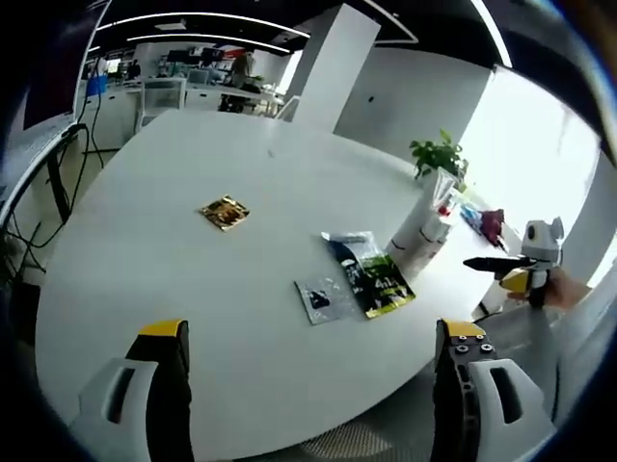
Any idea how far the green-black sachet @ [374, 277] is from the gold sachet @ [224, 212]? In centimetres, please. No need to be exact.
26 centimeters

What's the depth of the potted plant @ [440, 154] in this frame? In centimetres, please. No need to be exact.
87 centimeters

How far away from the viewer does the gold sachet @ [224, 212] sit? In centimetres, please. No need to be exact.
30 centimeters

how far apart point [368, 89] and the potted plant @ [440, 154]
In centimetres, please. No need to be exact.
295 centimeters

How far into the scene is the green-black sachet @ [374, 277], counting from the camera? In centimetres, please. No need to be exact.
30 centimeters

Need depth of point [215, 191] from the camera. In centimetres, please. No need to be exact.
33 centimeters

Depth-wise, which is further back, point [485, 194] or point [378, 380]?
point [485, 194]

